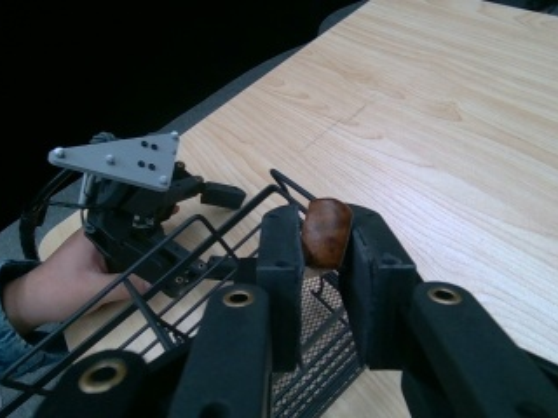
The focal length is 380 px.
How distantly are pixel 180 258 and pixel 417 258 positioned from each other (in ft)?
0.60

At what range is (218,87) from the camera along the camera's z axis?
1.49 meters

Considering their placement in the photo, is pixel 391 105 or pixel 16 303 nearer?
pixel 16 303

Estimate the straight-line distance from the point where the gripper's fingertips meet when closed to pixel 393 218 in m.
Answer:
0.23

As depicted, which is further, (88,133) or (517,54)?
(88,133)

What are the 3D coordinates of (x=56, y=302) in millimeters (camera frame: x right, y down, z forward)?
(-175, 73, 300)

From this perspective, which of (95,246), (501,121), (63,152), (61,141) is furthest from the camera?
(61,141)

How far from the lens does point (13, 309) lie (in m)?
0.29

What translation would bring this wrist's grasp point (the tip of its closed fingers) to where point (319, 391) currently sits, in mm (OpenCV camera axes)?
(16, 113, 136)

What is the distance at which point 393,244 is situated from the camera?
0.08 meters

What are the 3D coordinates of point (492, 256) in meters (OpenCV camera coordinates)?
(0.158, 0.036, 0.276)

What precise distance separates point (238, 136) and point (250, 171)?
0.06m

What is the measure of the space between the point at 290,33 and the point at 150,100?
612mm

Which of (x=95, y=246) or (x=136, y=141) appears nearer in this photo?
(x=136, y=141)

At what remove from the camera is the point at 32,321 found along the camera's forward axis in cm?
30.0

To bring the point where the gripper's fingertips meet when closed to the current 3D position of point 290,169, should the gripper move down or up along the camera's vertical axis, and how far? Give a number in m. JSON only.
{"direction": "up", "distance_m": 0.047}

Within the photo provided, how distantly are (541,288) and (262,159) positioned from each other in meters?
0.28

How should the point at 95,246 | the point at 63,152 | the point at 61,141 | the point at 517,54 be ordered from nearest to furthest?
the point at 63,152 → the point at 95,246 → the point at 517,54 → the point at 61,141

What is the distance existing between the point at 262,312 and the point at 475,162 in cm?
32.0

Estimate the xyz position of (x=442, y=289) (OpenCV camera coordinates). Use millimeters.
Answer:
(31, 15, 70)

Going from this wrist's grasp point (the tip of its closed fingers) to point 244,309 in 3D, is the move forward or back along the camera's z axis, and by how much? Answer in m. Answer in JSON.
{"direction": "back", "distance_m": 0.046}

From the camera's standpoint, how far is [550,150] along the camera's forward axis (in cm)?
31.3

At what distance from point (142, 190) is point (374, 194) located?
19.6 centimetres

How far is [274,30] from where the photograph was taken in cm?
146.1

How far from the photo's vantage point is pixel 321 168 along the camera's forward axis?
1.242 feet

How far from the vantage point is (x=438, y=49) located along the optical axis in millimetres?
431

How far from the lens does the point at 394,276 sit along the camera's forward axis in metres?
0.07
